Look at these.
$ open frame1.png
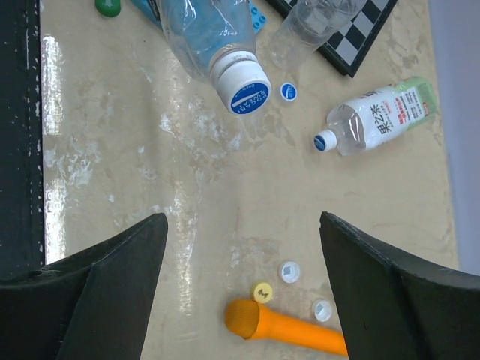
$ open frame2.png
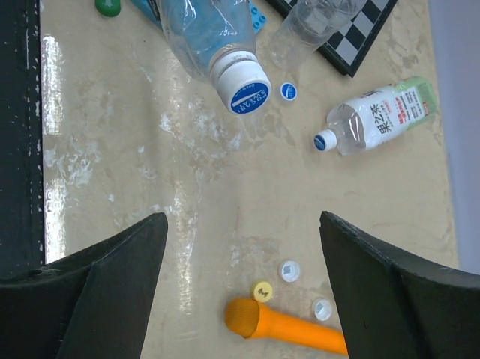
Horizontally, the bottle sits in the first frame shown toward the right.
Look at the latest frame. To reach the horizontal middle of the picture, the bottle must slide left.
